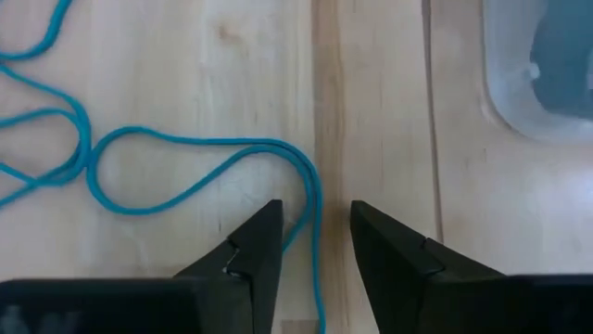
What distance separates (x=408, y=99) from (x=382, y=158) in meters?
0.02

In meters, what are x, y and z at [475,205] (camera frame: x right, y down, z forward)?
(0.065, 0.014, 0.109)

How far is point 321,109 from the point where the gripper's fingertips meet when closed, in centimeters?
3.9

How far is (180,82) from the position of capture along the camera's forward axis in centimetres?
11.1

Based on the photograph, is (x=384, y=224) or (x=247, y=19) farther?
(x=247, y=19)

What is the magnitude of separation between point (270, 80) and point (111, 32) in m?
0.06

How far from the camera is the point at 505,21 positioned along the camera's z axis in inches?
4.44

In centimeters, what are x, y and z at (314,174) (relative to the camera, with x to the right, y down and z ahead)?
(0.7, 0.3, 10.8)

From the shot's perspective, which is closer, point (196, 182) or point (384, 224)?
point (384, 224)

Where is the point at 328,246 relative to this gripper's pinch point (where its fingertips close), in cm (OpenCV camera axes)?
(0.1, 1.0, -0.3)

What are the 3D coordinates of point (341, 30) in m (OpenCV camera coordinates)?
(0.017, -0.051, 0.113)

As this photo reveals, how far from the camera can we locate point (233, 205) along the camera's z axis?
4.21 inches

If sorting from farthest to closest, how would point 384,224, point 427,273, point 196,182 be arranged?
point 196,182 → point 384,224 → point 427,273

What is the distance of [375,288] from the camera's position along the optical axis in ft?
0.28

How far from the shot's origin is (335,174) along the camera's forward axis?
109 millimetres

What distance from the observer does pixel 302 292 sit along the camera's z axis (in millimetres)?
105

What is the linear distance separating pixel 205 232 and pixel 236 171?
2.4 cm

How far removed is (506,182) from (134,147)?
13.6 cm

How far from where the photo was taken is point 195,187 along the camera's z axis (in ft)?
0.35

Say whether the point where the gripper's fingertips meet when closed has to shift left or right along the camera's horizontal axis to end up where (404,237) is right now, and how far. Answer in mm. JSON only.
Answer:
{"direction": "right", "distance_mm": 18}

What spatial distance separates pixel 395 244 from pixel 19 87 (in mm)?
139

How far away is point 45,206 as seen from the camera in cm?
10.6

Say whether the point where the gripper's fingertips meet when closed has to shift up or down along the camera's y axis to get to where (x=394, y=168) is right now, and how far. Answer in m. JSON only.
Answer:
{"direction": "up", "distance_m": 0.018}

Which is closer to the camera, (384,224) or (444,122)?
(384,224)

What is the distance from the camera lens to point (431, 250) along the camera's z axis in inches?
2.77

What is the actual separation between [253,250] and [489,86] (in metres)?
0.10

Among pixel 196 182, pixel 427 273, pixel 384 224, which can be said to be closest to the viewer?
pixel 427 273
